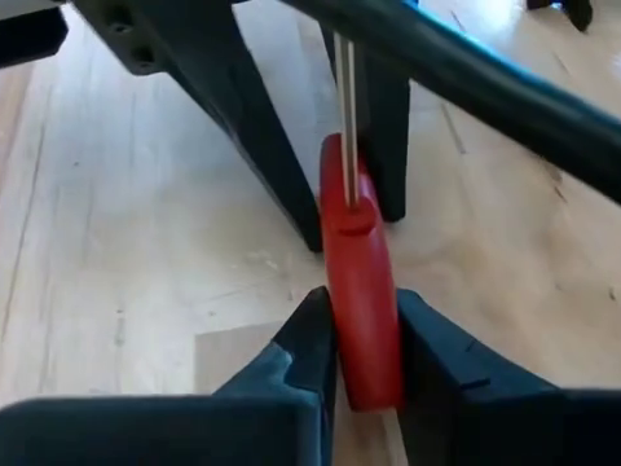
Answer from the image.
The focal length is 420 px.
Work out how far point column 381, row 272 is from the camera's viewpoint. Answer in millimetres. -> 88 mm.
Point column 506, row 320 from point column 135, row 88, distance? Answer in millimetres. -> 130 mm.
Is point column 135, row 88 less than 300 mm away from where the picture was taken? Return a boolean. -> True
